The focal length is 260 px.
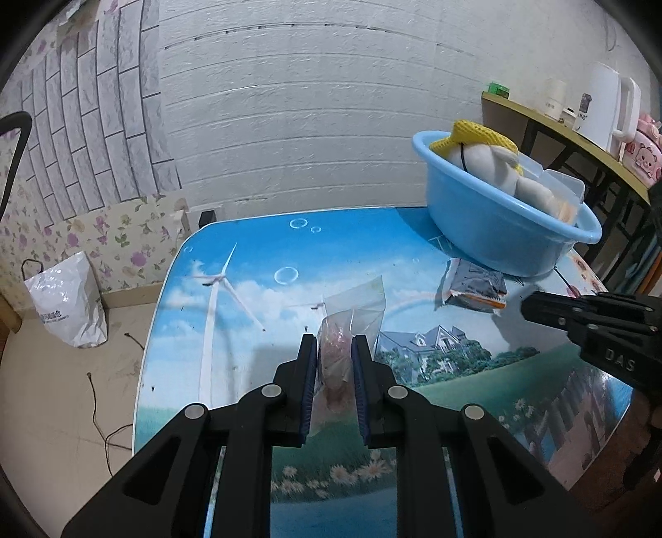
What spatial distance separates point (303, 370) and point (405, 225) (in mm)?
231

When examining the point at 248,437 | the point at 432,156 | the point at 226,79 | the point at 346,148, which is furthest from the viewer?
the point at 346,148

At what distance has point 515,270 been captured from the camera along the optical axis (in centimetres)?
20.7

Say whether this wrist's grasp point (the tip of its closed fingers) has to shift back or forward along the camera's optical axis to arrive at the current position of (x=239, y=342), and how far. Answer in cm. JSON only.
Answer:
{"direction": "forward", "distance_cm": 4.0}

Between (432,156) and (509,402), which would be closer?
(509,402)

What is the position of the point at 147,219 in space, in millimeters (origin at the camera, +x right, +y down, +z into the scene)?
(-555, -173, 604)

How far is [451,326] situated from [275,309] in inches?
5.46

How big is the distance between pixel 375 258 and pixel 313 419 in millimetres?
154

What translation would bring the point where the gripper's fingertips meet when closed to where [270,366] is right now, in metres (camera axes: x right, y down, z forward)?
(-0.041, 0.024, 0.028)

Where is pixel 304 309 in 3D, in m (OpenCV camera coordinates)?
(-0.022, 0.025, 0.193)

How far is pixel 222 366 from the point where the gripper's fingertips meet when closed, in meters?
0.083

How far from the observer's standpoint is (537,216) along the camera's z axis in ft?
0.450

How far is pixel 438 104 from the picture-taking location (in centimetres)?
53.7

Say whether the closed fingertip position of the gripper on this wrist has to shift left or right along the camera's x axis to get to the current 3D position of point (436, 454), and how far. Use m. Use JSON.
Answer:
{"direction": "right", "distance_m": 0.027}

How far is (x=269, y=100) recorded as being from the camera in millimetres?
477

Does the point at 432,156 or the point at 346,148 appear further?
the point at 346,148

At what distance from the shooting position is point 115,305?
2.551 ft

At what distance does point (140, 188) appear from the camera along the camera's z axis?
530 millimetres

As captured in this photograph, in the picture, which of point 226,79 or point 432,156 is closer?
point 432,156

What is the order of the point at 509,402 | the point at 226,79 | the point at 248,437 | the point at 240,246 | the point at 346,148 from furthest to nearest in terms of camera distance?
the point at 346,148 > the point at 226,79 > the point at 240,246 > the point at 509,402 > the point at 248,437

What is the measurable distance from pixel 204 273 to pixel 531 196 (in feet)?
0.968

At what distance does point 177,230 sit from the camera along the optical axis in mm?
600

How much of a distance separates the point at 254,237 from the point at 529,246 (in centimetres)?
26.8

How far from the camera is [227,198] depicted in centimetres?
63.6

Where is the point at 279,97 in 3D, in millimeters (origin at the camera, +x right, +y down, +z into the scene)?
(-124, -419, 478)

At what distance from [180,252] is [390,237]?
0.227m

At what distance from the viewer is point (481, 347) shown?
0.552ft
